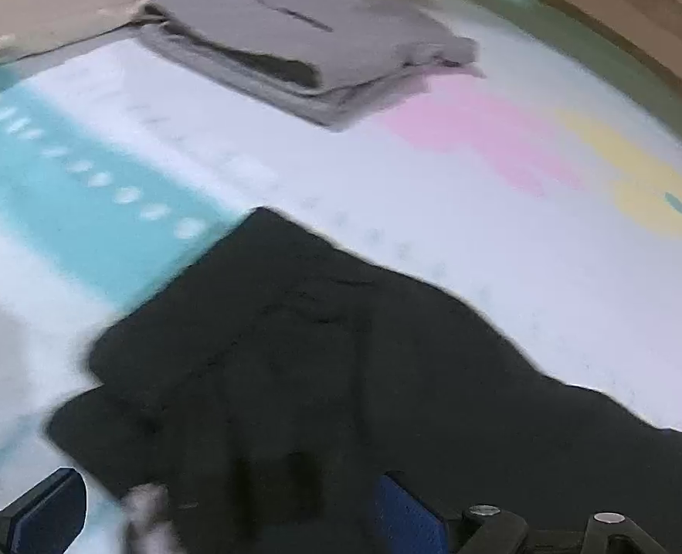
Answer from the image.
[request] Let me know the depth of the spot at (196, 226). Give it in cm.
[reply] 28.4
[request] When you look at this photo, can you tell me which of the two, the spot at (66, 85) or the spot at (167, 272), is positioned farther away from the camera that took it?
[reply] spot at (66, 85)
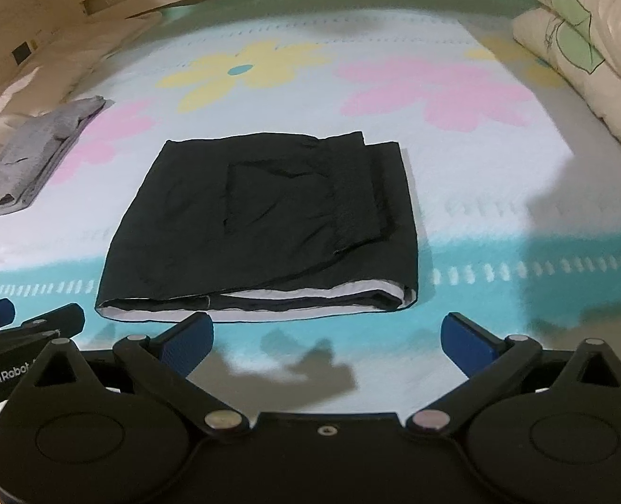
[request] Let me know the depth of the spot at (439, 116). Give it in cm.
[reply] 43.3
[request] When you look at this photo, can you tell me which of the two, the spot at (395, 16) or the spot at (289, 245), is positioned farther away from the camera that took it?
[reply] spot at (395, 16)
